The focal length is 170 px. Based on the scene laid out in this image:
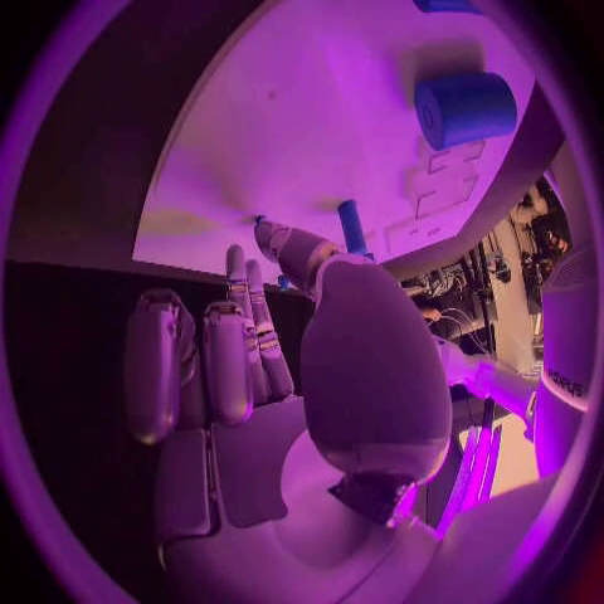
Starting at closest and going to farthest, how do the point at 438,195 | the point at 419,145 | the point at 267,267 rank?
the point at 419,145 → the point at 438,195 → the point at 267,267

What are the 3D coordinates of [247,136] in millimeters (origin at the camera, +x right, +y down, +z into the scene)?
(-28, -73, 75)

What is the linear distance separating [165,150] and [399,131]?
0.484ft

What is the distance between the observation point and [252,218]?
0.464 feet

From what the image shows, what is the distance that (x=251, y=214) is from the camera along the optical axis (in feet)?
0.448

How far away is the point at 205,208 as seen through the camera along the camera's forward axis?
11.3cm

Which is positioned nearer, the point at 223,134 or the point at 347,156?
the point at 223,134

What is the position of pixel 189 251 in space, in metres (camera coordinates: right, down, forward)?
(-0.122, -0.046, 0.166)

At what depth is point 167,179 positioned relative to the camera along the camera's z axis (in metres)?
0.078

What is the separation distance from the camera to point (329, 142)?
9.0 cm

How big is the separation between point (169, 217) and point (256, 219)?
0.247 ft

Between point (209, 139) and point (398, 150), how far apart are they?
5.02 inches

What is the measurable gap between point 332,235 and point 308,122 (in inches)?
5.23

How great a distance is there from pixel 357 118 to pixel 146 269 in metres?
0.278

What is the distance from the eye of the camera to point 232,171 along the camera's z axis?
0.304 feet

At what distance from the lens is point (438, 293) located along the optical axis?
1281 millimetres

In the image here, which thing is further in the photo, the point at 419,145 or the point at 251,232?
the point at 251,232

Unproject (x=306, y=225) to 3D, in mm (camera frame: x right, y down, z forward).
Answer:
(9, -64, 173)

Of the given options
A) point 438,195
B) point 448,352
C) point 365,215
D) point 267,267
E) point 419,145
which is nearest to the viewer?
point 419,145

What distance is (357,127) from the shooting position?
0.081 meters

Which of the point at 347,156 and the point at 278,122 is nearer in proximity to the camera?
the point at 278,122

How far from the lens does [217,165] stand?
8.4 cm

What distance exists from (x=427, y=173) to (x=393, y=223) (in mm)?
89
